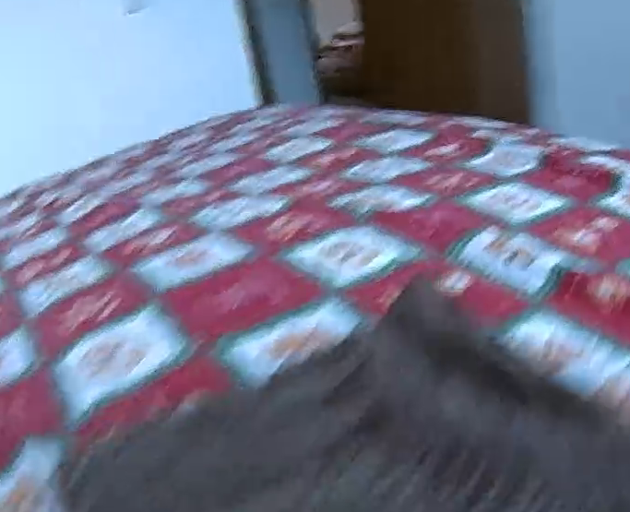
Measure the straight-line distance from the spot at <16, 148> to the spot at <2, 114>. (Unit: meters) 0.145
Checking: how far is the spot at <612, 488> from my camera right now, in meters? 0.197
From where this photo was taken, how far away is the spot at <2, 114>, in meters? 1.805
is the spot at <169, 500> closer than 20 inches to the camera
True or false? true
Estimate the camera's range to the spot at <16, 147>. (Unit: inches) 73.3
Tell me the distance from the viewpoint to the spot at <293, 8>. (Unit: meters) 4.287
